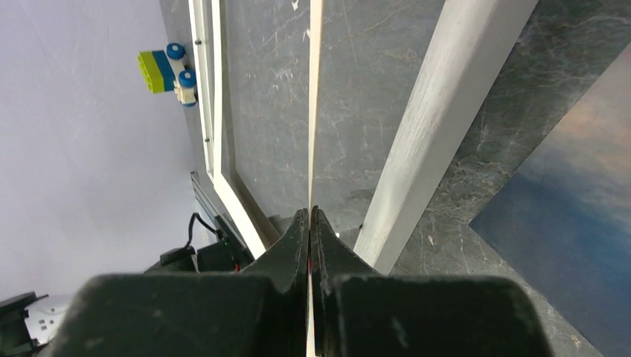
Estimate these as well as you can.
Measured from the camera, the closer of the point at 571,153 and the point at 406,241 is the point at 571,153.
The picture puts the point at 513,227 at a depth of 13.6 cm.
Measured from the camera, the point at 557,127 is 11.2 cm away.
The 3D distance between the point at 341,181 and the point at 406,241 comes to 6.7 cm.
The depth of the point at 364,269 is 8.0 cm.
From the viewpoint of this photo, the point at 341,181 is 24.1 cm away.
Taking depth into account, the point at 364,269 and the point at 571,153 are 8.9 cm apart.
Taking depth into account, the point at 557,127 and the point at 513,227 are 4.6 cm apart.
